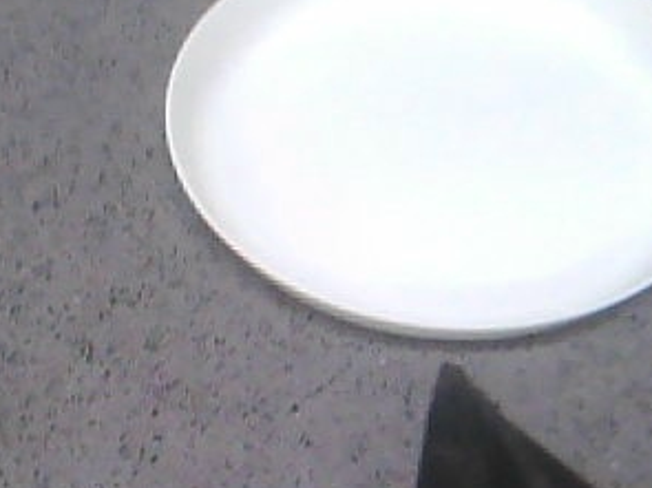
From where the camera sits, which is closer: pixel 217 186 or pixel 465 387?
pixel 465 387

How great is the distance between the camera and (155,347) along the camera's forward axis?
0.331 metres

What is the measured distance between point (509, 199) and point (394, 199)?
37 millimetres

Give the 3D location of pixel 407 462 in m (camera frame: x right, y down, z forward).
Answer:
(0.022, 0.061, 0.311)

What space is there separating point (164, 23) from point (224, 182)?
0.303 ft

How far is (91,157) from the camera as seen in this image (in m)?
0.377

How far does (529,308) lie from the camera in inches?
13.32

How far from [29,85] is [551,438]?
22.4 centimetres

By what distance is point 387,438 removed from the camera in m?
0.316

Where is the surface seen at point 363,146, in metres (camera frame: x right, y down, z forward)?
(0.013, -0.034, 0.382)

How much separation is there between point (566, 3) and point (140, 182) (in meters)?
0.172

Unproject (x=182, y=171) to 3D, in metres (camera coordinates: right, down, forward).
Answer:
(-0.046, -0.024, 0.348)

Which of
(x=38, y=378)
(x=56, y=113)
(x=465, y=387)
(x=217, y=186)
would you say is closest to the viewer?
(x=465, y=387)

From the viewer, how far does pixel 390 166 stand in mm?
377

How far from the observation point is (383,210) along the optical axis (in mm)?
364

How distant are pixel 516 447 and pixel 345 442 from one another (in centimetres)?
21.3

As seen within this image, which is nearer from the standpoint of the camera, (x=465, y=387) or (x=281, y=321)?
(x=465, y=387)

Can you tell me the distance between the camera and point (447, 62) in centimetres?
40.7

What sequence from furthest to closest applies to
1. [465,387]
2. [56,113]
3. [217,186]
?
[56,113] > [217,186] > [465,387]

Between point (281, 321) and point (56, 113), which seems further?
point (56, 113)

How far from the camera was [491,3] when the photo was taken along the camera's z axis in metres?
0.421

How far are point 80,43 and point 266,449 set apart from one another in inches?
7.39

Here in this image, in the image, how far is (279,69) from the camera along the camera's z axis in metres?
0.401
